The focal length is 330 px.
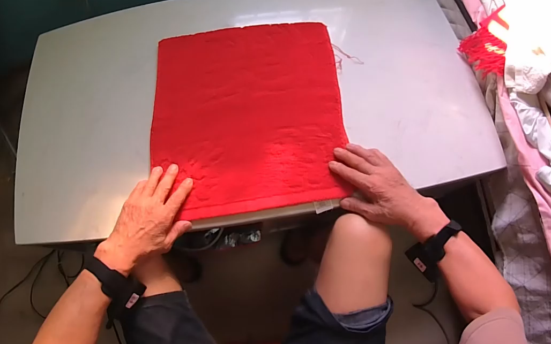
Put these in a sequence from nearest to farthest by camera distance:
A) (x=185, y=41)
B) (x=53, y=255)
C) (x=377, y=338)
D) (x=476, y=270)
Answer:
(x=476, y=270), (x=377, y=338), (x=185, y=41), (x=53, y=255)

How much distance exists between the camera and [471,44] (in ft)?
1.846

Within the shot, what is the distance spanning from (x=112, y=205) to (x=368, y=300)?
0.435 meters

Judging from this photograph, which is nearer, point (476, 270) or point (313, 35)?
point (476, 270)

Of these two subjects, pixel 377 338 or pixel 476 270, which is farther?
pixel 377 338

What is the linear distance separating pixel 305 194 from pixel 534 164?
1.421 ft

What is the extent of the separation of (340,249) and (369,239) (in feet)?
0.153

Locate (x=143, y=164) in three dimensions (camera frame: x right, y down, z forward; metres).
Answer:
(-0.220, -0.011, 0.519)

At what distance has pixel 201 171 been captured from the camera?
0.513 meters

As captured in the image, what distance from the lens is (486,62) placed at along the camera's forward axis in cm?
51.8

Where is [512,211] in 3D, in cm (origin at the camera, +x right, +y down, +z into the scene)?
(48.0, 8.9, 53.9)

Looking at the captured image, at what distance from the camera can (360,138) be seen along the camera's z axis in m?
0.549

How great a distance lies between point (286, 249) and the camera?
890 millimetres

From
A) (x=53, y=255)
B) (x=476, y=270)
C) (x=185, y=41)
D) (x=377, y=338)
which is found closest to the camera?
(x=476, y=270)

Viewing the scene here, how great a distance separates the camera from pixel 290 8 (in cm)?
153.9

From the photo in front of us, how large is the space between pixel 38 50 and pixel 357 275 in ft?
2.639

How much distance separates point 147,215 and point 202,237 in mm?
314

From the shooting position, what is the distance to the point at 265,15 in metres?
1.509

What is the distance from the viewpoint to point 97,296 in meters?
0.336

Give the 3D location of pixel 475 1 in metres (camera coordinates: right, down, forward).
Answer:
(0.439, -0.365, 0.547)

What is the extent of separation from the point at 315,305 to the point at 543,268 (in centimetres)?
45.4

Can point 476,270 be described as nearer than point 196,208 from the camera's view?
Yes

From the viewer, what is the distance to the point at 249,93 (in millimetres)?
553
